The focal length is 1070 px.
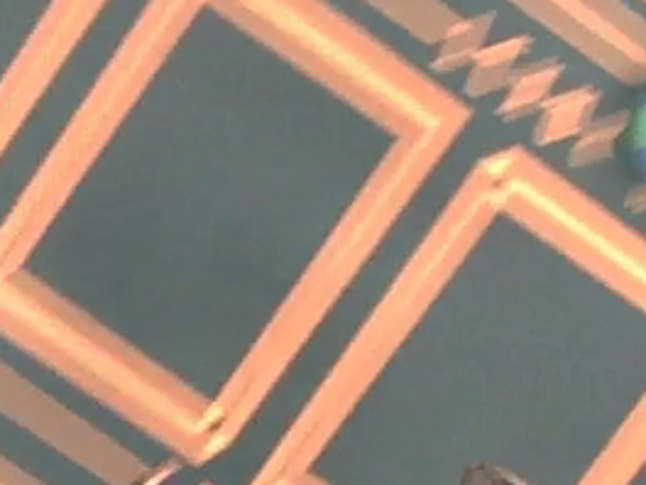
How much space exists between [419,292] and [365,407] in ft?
0.108

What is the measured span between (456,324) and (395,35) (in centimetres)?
7.5

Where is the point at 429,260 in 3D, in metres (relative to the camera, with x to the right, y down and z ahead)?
(0.027, 0.005, 0.282)

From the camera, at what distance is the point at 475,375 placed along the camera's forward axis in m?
0.284

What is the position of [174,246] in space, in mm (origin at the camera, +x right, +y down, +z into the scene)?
(-39, 1, 274)

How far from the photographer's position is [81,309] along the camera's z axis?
0.889 ft

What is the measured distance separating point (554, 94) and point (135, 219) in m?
0.111

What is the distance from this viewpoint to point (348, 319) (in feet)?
0.918

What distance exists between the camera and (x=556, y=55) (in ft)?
0.937

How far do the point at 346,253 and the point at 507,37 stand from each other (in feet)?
0.221

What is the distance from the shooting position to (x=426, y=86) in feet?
0.924

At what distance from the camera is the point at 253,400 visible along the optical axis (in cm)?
27.7

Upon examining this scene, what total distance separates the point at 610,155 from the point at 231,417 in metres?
0.118

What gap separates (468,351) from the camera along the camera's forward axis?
11.17 inches

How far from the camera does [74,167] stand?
0.888ft

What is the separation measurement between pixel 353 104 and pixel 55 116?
7.6cm

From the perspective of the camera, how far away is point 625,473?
28.9 cm

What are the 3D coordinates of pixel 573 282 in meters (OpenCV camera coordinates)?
(0.064, 0.011, 0.287)
